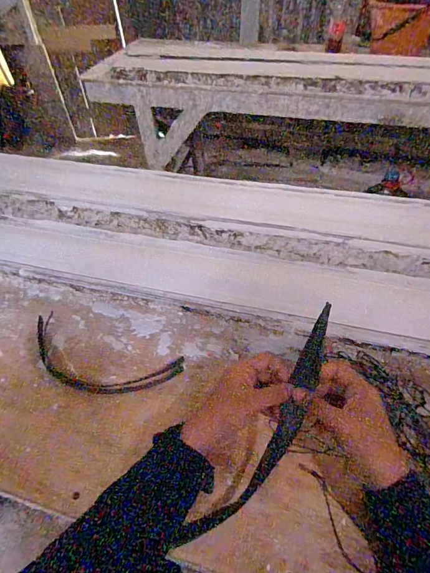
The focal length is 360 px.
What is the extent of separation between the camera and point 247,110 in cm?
136.4

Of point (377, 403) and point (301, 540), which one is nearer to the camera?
point (301, 540)

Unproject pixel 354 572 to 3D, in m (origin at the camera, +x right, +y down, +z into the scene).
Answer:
(0.134, 0.274, 0.346)

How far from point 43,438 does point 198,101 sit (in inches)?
51.45

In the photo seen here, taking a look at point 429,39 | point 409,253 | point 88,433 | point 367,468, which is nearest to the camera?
point 367,468

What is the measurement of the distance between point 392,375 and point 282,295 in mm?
191

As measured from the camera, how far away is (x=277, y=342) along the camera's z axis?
0.52m

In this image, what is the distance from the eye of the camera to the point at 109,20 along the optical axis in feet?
7.49

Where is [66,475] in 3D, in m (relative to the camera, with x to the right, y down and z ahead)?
(-0.171, 0.219, 0.417)

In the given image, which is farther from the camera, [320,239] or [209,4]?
[209,4]

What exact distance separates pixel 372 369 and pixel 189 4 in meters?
2.38

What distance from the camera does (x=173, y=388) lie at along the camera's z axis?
0.48 metres

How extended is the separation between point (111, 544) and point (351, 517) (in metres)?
0.24

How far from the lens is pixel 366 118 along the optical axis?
1.28 meters

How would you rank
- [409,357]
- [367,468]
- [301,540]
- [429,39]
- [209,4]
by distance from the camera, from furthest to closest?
[209,4] → [429,39] → [409,357] → [367,468] → [301,540]

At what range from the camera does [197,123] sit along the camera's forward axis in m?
1.48

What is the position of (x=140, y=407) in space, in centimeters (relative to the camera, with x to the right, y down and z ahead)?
(-9.5, 15.4, 46.0)

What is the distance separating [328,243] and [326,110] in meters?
0.90

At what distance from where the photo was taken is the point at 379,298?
0.56m

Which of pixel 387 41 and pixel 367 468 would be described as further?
pixel 387 41

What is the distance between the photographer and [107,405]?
0.47m

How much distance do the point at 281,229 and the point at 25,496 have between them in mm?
524

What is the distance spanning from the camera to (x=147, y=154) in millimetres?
1598
